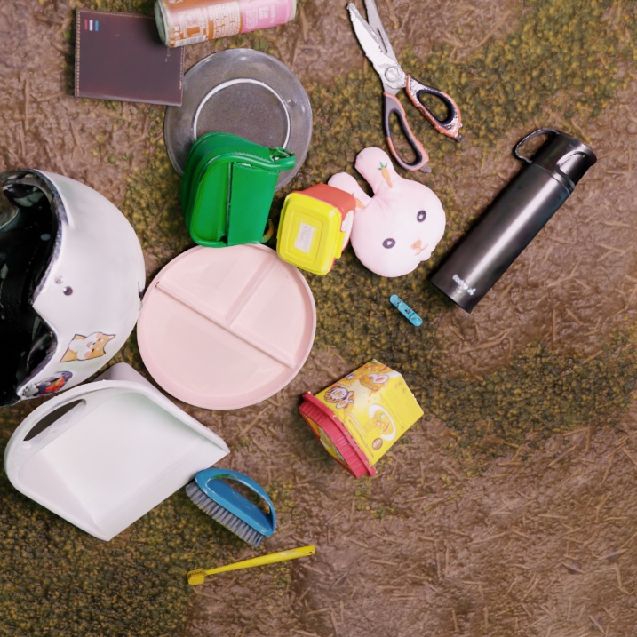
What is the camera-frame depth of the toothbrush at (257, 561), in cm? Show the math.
Edges: (187, 579), (315, 551)
True size parallel to the image plane ≈ 19.1 cm
Size in pixels = √((315 - 187)² + (579 - 551)²) = 131 px
Focal length ≈ 820 px
Distance = focal length × true size / size in pixels = 820 × 19.1 / 131 = 119.6 cm
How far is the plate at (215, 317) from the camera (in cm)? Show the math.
Edges: (136, 326), (316, 326)
True size parallel to the image plane ≈ 22.8 cm
Size in pixels = 316 - 136 = 180 px
Distance = focal length × true size / size in pixels = 820 × 22.8 / 180 = 103.9 cm
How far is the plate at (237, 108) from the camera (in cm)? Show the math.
Edges: (164, 120), (312, 120)
True size parallel to the image plane ≈ 17.4 cm
Size in pixels = 312 - 164 = 148 px
Distance = focal length × true size / size in pixels = 820 × 17.4 / 148 = 96.4 cm
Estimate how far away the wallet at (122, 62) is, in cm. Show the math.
Edges: (74, 56), (183, 56)
True size parallel to the image plane ≈ 12.1 cm
Size in pixels = 183 - 74 = 109 px
Distance = focal length × true size / size in pixels = 820 × 12.1 / 109 = 91.0 cm
